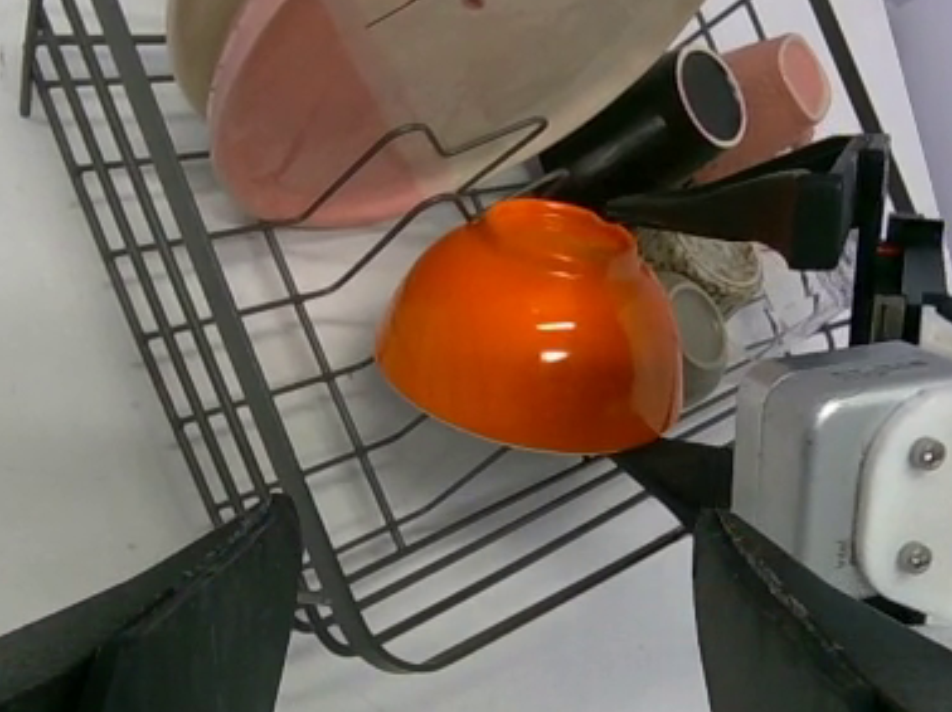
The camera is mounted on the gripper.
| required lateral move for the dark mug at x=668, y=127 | right |
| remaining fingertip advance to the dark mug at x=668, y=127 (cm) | 29.0 |
